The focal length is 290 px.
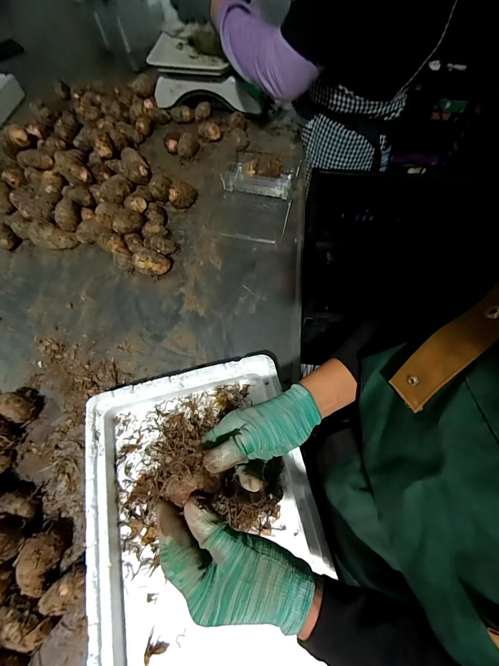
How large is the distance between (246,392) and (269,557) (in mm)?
270

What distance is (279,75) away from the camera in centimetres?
54.4

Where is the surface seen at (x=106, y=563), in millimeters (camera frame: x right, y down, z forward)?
(-183, 299, 362)

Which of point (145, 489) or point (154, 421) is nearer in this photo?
point (145, 489)

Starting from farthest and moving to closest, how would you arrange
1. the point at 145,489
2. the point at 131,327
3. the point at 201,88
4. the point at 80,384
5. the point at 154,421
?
the point at 201,88 → the point at 131,327 → the point at 80,384 → the point at 154,421 → the point at 145,489

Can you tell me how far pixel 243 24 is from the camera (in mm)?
559

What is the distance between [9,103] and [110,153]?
455 mm

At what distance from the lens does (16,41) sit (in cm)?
107.9

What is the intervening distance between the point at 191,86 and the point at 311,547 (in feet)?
3.319

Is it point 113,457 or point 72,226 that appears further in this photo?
point 72,226

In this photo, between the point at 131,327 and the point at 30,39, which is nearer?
the point at 131,327

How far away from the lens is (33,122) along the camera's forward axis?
2.379 ft

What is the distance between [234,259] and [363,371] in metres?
0.408

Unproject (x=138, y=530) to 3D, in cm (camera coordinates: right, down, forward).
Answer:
(-15.5, 27.9, 39.6)

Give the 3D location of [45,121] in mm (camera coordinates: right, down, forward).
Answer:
(-463, -473, 726)

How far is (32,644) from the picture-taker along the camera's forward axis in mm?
333

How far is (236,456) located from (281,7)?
1.049 metres

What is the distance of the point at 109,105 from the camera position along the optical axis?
0.848 metres

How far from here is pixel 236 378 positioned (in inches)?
18.54

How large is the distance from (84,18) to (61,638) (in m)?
1.885

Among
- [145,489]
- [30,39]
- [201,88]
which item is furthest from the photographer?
[30,39]

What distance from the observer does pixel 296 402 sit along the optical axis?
1.001 ft

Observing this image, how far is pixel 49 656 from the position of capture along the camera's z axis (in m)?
0.349
